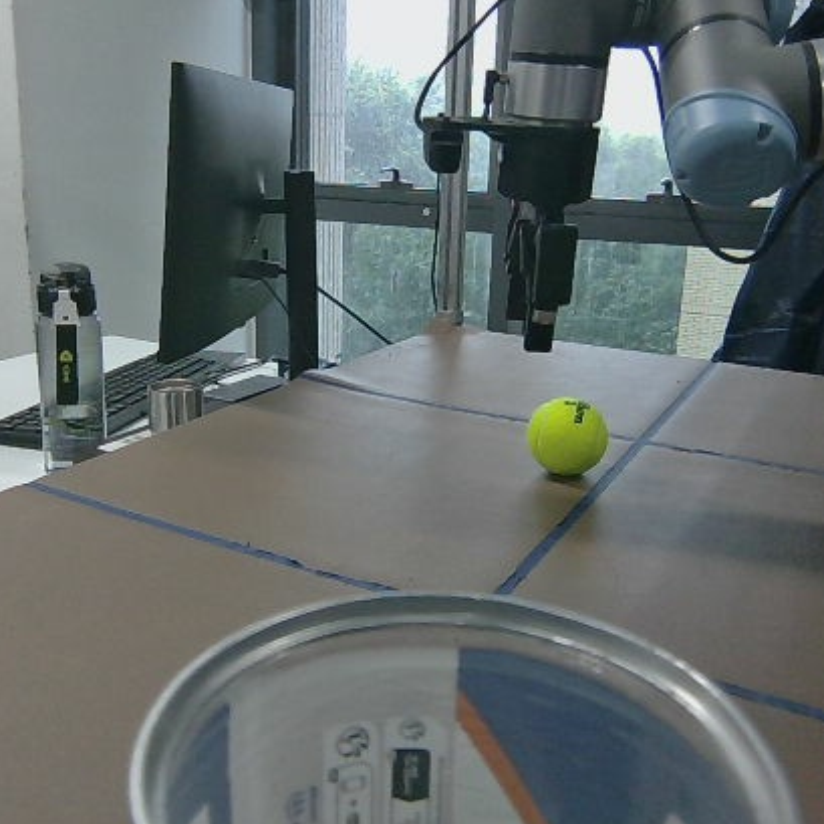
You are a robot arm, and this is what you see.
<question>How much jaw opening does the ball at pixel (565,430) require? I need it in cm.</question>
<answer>6.5 centimeters.</answer>
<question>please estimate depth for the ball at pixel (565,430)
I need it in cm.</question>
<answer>77.9 centimeters.</answer>
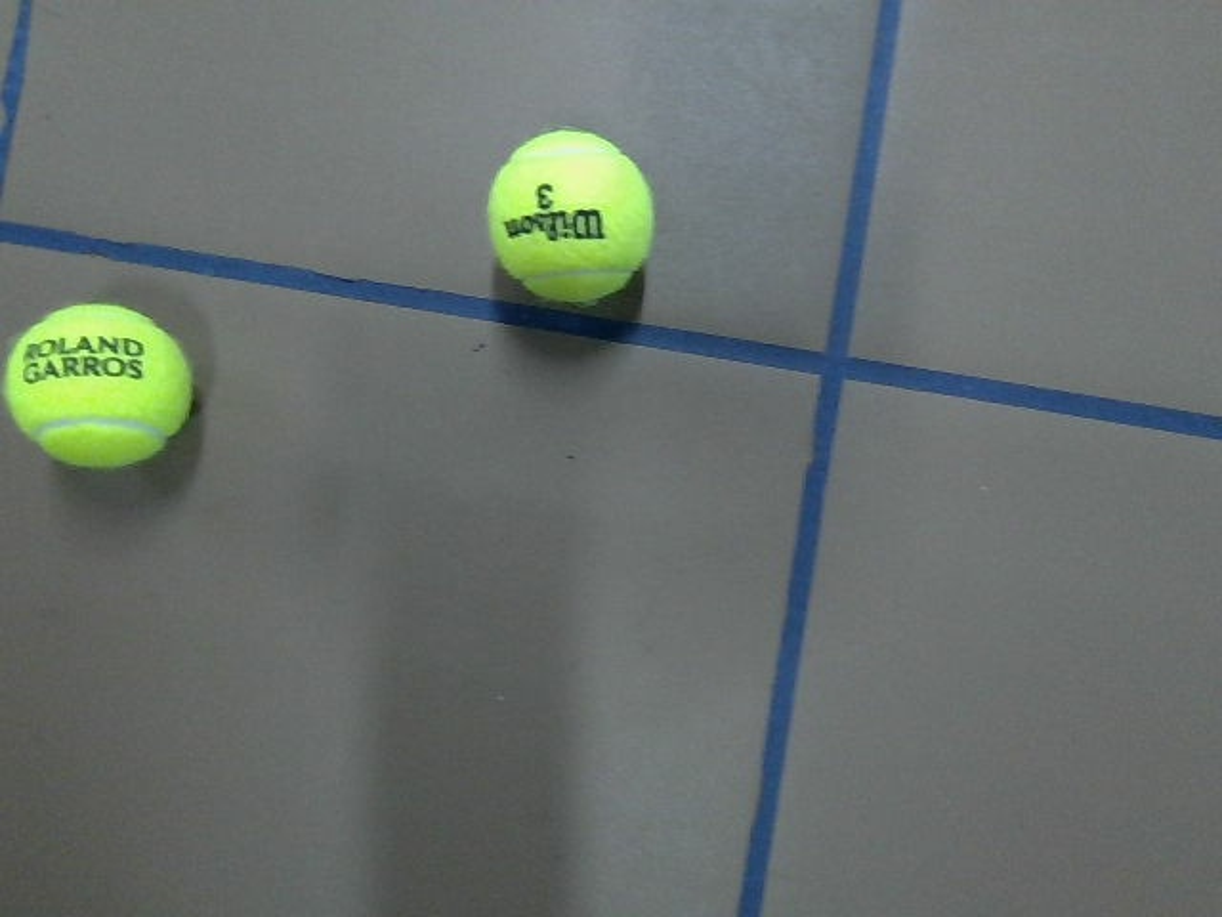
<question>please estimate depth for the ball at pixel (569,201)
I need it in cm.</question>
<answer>33.7 centimeters.</answer>
